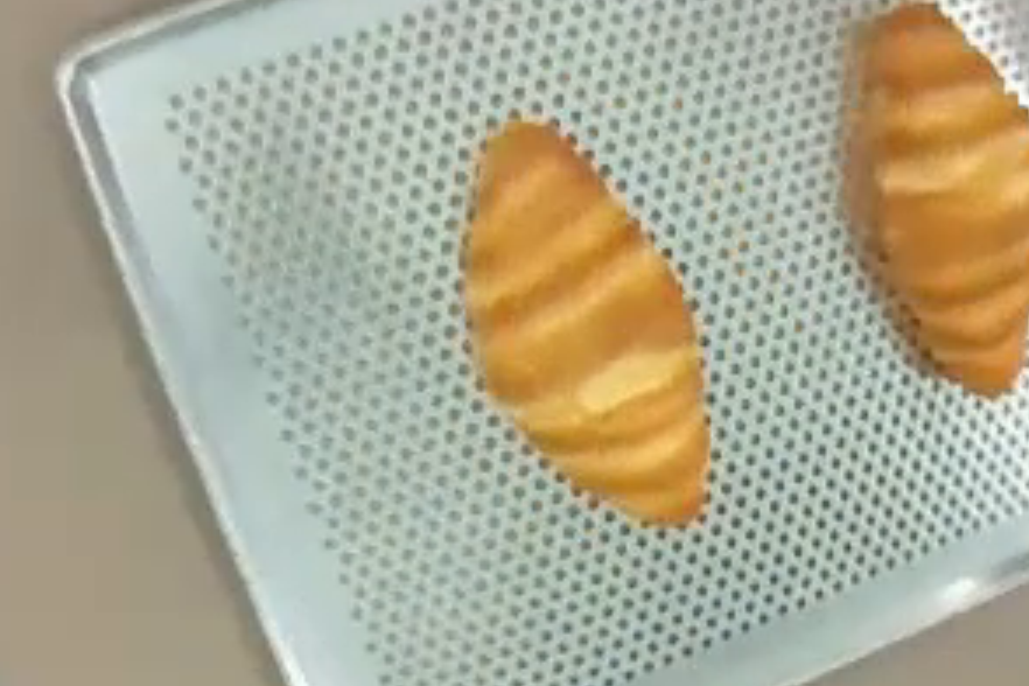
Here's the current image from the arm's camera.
<question>Which object is larger in real-world size, the perforated metal tray located at (488, 635) or the croissant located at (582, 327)?</question>
<answer>the perforated metal tray</answer>
<question>To be placed on the perforated metal tray located at (488, 635), does the croissant have to go down or up in the frame?</question>
<answer>down</answer>
